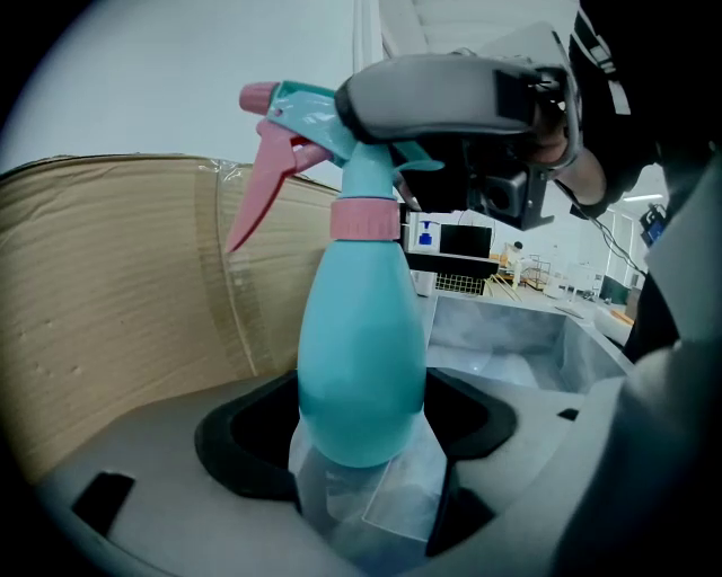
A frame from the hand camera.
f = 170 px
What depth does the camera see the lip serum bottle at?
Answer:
No lip serum bottle in view, so I can't say.
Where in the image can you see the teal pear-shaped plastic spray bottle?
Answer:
(361,351)
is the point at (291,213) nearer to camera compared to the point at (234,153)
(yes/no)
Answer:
no
